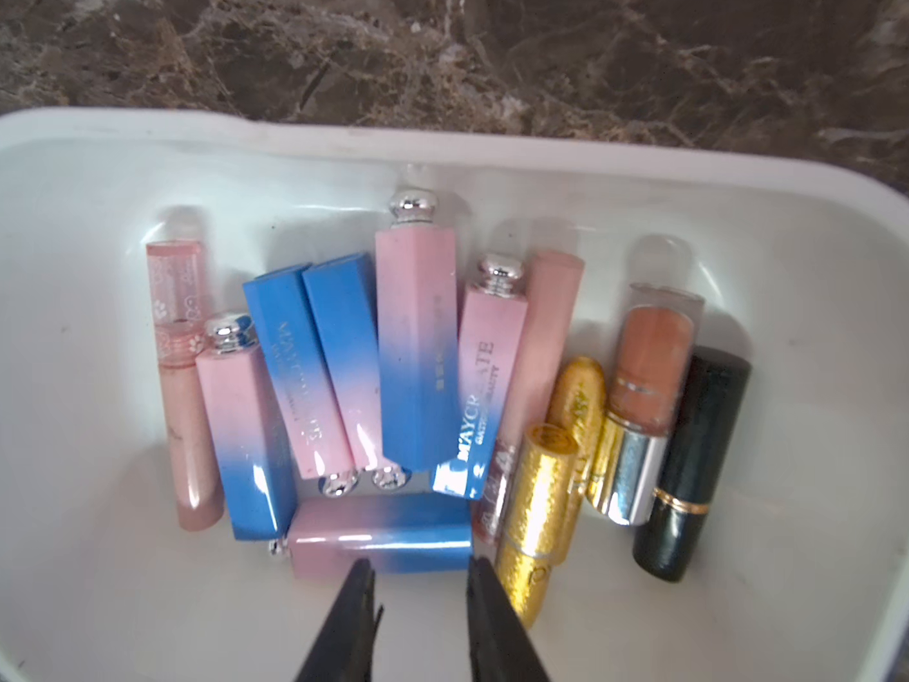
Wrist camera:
**Question:** The pink-and-blue lipstick — real length? Give it in centimeters. Tell me briefly.
**Answer:** Looks like 6.9cm.

